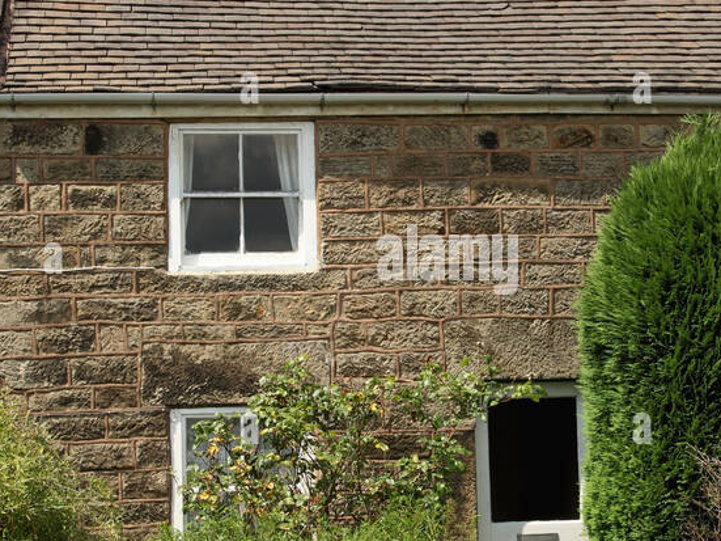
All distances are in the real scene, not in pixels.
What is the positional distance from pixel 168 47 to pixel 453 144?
9.76 ft

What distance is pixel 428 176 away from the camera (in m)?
11.6

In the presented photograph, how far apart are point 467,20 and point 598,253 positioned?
3.54m

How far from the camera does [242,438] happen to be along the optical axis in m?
10.9

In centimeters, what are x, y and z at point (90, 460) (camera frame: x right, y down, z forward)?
(-240, 170, 1098)

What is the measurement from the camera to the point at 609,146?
11.8 metres

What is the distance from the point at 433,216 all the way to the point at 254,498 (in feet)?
10.5

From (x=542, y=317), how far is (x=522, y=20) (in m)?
3.41

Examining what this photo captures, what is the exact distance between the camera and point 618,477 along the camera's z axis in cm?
983

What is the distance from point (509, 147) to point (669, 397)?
328 centimetres

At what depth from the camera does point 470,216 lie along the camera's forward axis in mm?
11603

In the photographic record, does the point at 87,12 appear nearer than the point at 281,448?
No

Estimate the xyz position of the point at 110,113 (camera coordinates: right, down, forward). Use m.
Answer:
(-2.30, -1.44, 11.48)

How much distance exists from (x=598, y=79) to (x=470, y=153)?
4.92 feet

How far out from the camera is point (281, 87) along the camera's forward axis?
37.8ft

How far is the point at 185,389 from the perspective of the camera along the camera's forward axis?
11123mm

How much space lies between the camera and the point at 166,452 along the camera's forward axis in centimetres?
1106

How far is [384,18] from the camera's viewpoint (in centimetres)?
1278

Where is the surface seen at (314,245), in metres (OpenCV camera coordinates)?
(-0.42, -0.23, 11.49)
